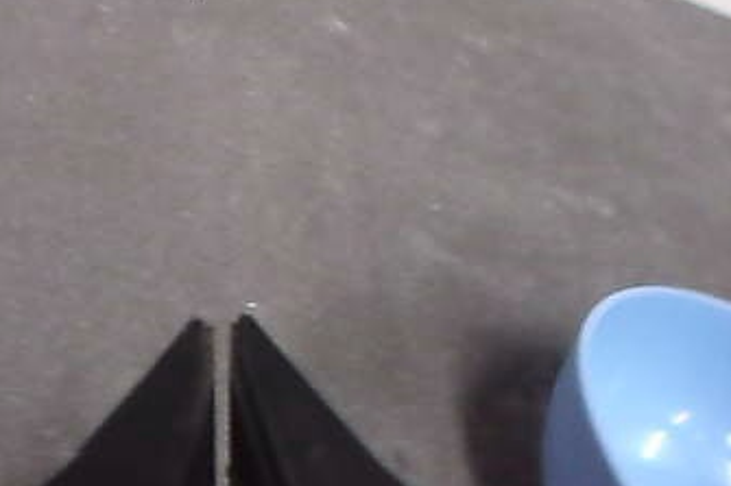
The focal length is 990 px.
How far apart sideways are the gripper tips and the blue bowl at column 721, row 456, and in what direction (centimetres)? Round it. Just the number. Positive means right.
15

In the picture from the camera on the wrist, what's the up/down difference between the blue bowl at column 721, row 456 and the gripper's direction line (centimetres)? Round it. Just the number. Use signs: + is up.
-14

